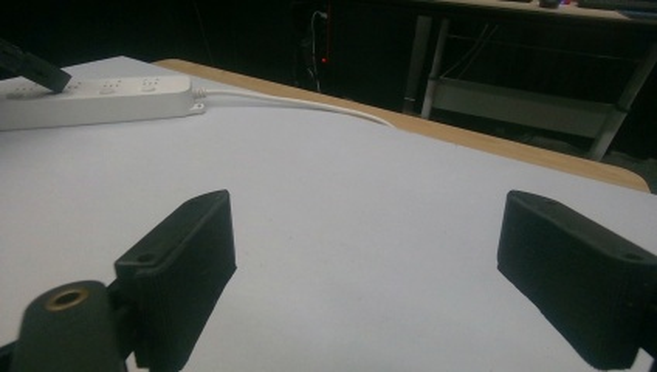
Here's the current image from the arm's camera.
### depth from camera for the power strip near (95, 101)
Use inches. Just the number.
14.5

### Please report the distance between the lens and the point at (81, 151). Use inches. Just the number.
13.0

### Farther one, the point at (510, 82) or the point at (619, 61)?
point at (510, 82)

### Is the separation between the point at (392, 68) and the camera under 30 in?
nope

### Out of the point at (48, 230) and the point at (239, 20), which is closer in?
point at (48, 230)

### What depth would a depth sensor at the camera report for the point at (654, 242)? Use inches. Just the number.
10.3

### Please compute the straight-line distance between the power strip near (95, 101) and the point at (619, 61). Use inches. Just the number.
78.4

